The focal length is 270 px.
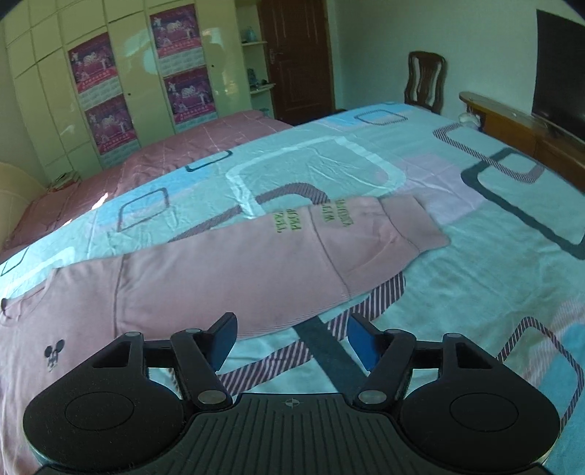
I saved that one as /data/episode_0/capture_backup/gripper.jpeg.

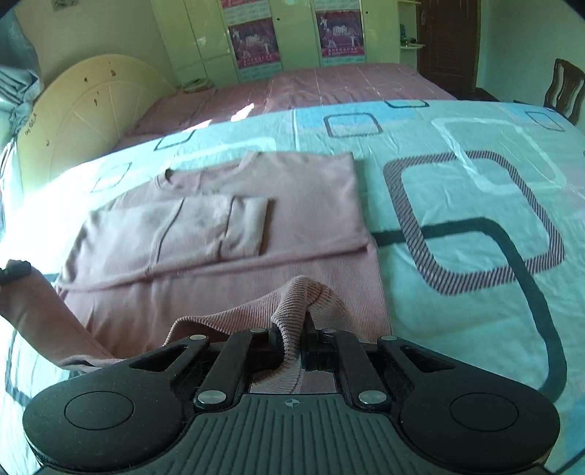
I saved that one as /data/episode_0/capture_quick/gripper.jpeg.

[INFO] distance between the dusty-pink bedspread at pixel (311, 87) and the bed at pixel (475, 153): 46.4 inches
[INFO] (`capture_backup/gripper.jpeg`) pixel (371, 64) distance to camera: 89.4 inches
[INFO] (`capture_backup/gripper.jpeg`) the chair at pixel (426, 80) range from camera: 68.5 inches
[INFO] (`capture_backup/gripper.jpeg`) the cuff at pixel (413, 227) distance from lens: 11.9 inches
